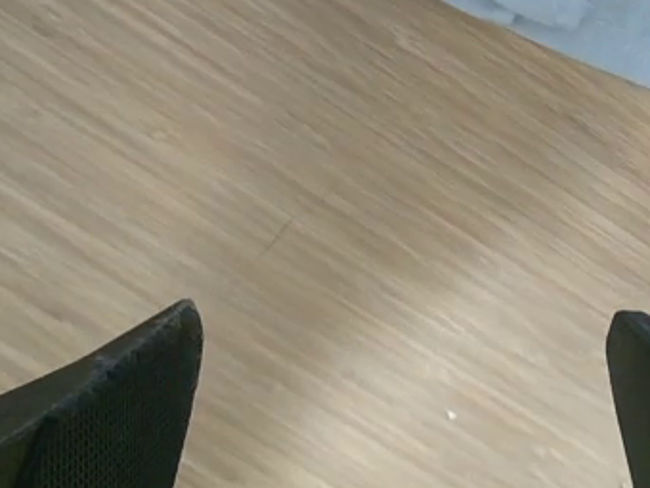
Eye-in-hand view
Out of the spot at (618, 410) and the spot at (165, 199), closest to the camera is the spot at (618, 410).
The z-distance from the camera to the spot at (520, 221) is 295 millimetres.
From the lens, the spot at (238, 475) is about 336 millimetres away.
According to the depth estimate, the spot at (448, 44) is 287 millimetres from the camera.
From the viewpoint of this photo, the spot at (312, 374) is 321 millimetres away.
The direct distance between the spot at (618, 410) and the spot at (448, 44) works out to 184 millimetres.
